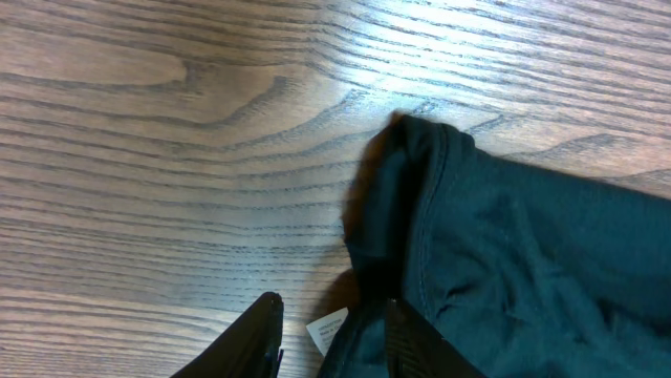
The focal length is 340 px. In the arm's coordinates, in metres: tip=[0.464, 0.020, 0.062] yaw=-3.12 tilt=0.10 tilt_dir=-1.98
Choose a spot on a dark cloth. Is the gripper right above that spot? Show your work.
Dark cloth: pixel (503, 264)
Spot straight below the gripper: (328, 210)
Offset right in the picture ≈ 0.085 m
Offset up in the picture ≈ -0.026 m
Picture right, in the arm's axes = (cos(yaw), sin(yaw)) = (cos(-3.12), sin(-3.12)) = (-1.000, -0.022)
Picture up, in the arm's axes = (-sin(yaw), cos(yaw)) = (0.022, -1.000)
Move = offset right * picture right + offset up * picture up = 0.085 * (-1.000, -0.022) + (-0.026) * (0.022, -1.000) = (-0.086, 0.024) m
New position = tip + move = (0.464, 0.020) + (-0.086, 0.024) = (0.378, 0.044) m
Length of the move = sqrt((-0.086)^2 + 0.024^2) = 0.089 m
Lined up (within 0.02 m)? 0.089 >= 0.02, so no
